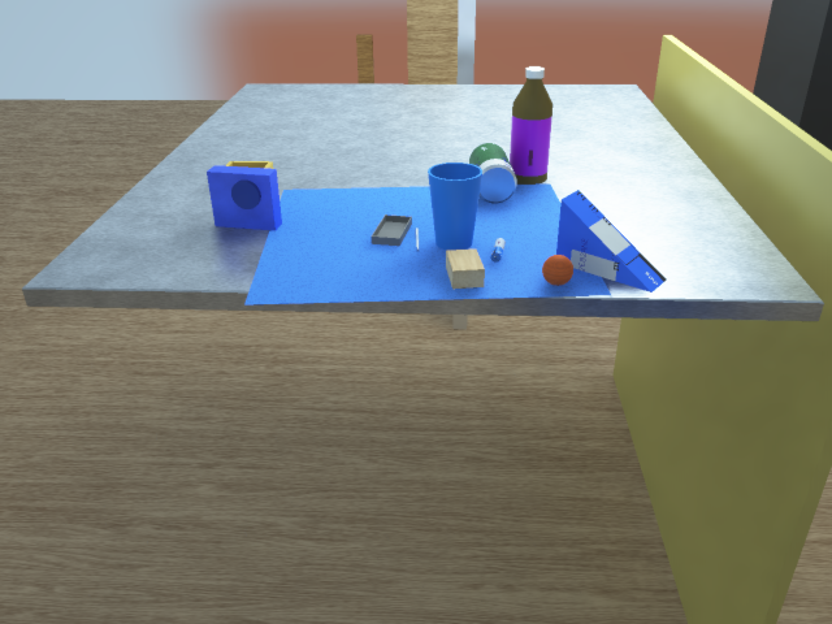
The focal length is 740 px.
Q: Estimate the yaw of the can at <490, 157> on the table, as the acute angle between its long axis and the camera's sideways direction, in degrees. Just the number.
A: 88
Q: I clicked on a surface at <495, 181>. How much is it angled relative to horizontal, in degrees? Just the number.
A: 90
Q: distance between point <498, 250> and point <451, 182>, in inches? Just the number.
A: 4.5
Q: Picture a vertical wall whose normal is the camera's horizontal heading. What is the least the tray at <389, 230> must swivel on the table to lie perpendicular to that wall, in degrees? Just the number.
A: 12
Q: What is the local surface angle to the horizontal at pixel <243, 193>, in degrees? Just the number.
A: 90
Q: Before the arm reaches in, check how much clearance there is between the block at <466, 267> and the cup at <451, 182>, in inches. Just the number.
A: 1.9
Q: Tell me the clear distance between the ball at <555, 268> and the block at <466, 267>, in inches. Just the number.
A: 3.0
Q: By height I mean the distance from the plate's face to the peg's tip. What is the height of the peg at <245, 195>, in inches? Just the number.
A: 0.3
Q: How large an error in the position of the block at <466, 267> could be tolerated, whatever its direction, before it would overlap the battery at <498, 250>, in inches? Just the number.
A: 1.0
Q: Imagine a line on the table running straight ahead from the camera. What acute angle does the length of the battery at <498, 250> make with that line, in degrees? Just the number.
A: 13
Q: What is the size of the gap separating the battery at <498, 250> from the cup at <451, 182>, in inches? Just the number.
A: 1.3
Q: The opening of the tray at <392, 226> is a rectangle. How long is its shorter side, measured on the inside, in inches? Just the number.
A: 1.6
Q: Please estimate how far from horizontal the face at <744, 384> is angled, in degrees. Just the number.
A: 90
